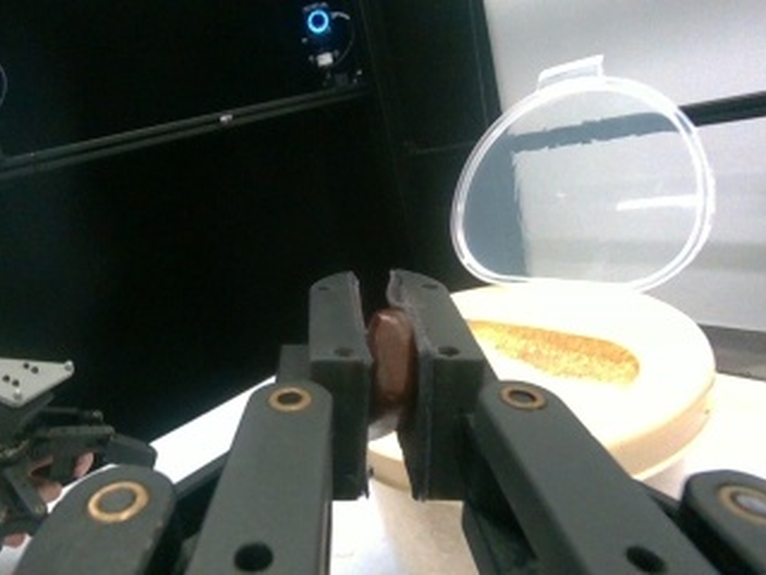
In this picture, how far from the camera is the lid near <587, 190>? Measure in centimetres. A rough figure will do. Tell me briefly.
Relative to the camera, the lid near <587, 190> sits at a depth of 31 cm.
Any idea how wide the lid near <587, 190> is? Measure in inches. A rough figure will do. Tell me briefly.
The real-world width of the lid near <587, 190> is close to 6 in.
